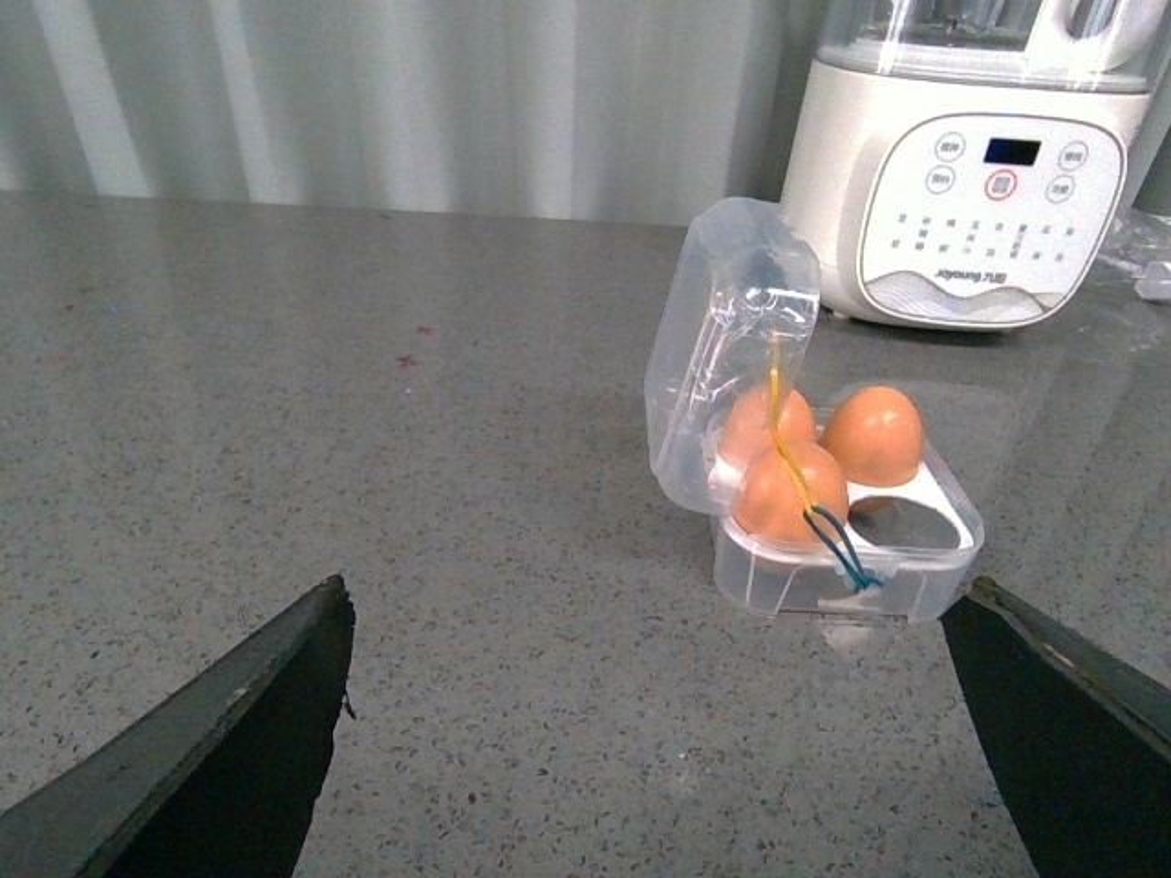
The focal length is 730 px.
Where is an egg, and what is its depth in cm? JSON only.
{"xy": [871, 434], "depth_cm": 29.6}
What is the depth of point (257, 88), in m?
0.68
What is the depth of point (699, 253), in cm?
22.5
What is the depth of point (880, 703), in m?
0.24
